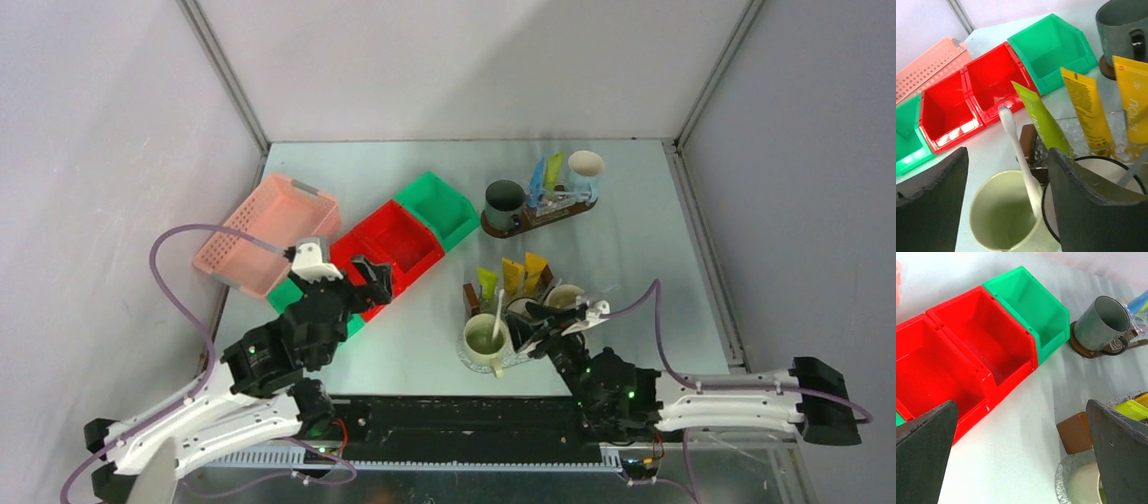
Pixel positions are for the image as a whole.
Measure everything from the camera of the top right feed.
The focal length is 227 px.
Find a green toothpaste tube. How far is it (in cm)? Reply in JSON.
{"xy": [1043, 123], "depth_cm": 25.5}
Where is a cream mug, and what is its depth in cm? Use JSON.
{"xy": [1009, 215], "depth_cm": 28.6}
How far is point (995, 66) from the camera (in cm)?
54.7
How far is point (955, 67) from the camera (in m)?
0.604
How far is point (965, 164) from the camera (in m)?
0.142
